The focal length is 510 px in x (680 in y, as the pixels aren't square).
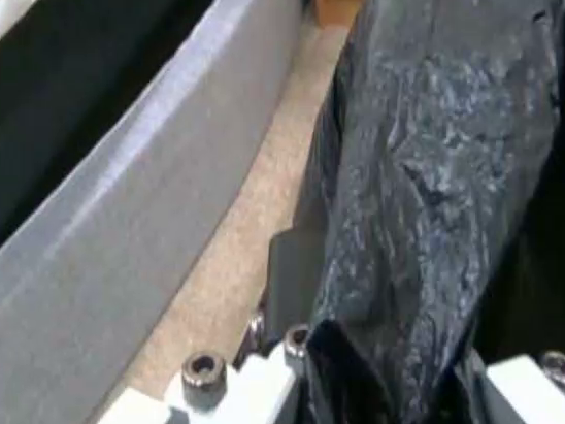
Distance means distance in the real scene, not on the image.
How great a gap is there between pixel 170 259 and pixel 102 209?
0.420 feet

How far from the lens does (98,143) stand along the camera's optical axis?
54.1 cm

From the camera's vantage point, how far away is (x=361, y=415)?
9.2 centimetres

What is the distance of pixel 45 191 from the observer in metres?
0.50

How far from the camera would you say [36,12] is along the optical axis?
452mm

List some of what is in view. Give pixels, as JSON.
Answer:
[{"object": "black bag", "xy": [432, 162]}]

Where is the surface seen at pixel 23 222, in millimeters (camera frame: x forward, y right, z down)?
(486, -248, 7)

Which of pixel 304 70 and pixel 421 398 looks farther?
pixel 304 70

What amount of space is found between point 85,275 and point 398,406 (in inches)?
18.74

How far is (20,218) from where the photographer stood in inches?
18.95

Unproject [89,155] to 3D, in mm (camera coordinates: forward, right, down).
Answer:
(531, -202, -45)

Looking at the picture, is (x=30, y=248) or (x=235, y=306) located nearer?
(x=30, y=248)

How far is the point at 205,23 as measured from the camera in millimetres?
661

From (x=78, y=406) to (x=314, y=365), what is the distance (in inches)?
20.40

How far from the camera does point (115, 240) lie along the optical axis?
1.764 feet

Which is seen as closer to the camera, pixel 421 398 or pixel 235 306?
pixel 421 398

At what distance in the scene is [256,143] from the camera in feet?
2.53

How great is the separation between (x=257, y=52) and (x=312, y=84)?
0.526 feet
